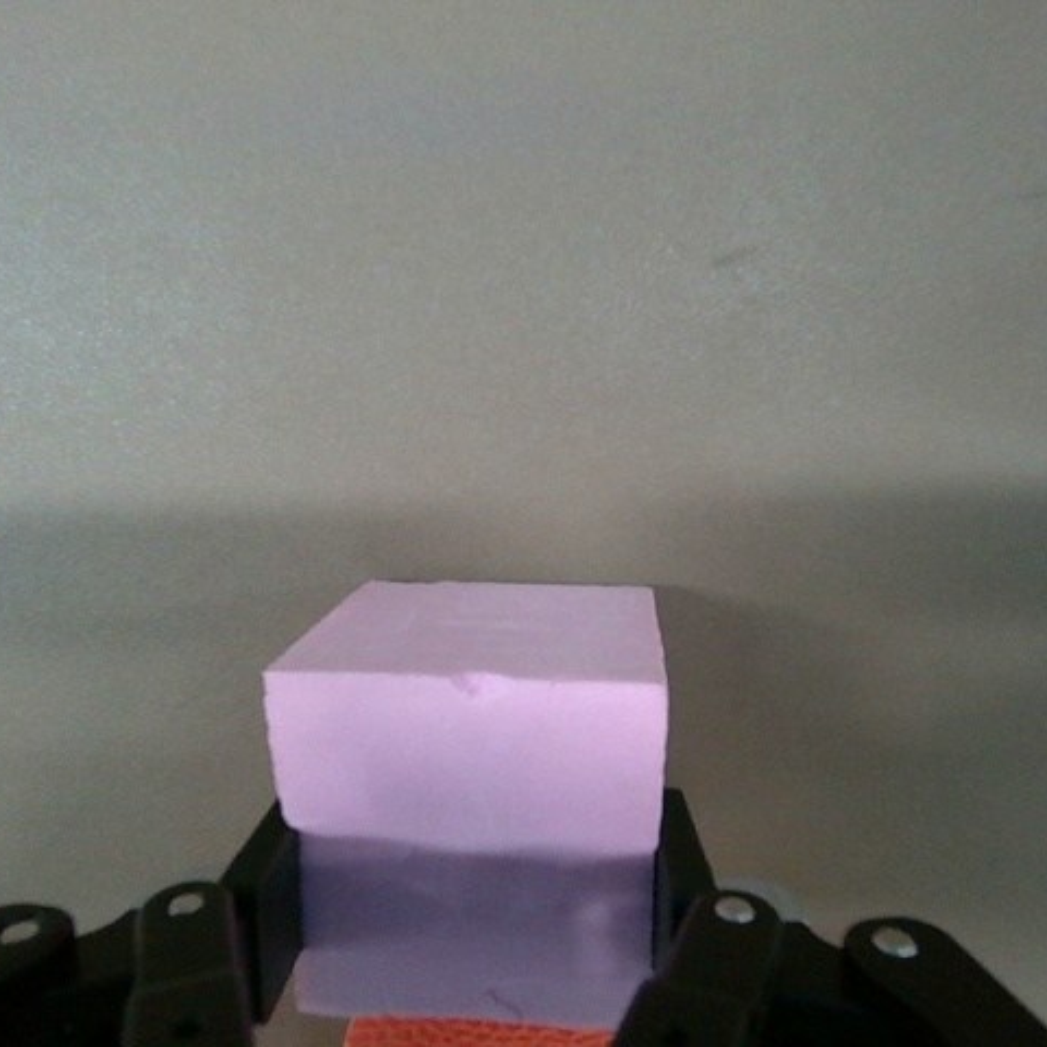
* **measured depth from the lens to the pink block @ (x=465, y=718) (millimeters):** 128
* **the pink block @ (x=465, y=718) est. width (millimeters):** 61
